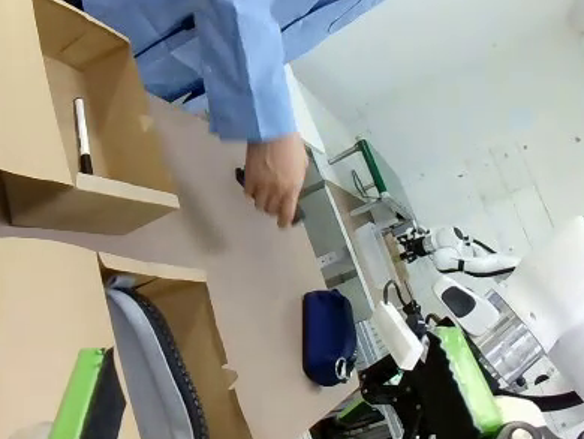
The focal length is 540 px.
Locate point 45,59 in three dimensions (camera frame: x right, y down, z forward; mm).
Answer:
(-303, -200, 606)

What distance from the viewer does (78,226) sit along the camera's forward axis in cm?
53.6

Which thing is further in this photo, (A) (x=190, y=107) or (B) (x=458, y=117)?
(B) (x=458, y=117)

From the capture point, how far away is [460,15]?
3.23 metres

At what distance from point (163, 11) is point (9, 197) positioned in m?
0.41

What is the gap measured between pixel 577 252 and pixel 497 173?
3.22 m

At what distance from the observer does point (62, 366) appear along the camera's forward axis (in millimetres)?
349

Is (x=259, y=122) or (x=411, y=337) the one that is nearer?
(x=411, y=337)

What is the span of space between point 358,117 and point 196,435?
3680 mm

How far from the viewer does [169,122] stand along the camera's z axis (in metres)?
0.87

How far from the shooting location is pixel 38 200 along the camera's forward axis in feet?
1.51

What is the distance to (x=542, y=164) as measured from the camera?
337.6 cm

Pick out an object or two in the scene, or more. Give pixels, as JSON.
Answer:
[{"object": "black pen", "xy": [81, 137]}]

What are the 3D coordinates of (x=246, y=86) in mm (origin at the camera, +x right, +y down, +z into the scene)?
(-55, -165, 660)

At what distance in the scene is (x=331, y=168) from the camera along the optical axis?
2232 mm

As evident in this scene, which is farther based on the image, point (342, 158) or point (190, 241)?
point (342, 158)

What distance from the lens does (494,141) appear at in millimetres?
3538

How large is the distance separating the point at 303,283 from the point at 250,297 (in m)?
0.27
